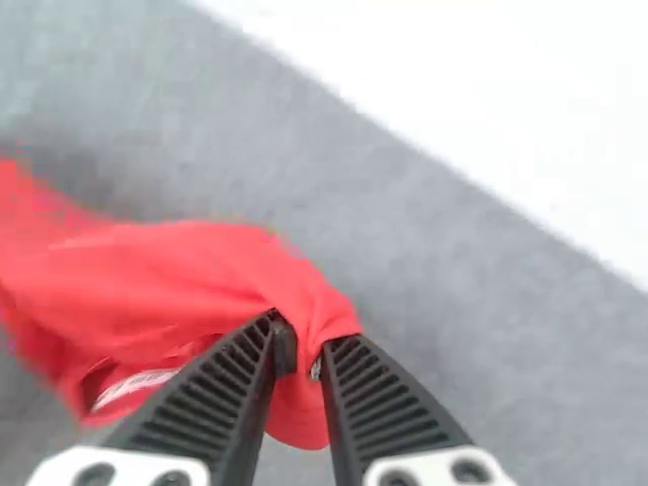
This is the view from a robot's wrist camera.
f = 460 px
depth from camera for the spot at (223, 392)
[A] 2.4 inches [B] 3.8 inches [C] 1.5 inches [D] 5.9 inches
[B] 3.8 inches
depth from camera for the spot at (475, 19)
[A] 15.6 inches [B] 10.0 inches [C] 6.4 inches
[A] 15.6 inches
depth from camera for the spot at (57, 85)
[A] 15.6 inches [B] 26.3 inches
[A] 15.6 inches
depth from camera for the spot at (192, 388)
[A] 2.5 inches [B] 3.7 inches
[B] 3.7 inches
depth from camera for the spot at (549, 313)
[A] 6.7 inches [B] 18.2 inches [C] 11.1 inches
[B] 18.2 inches
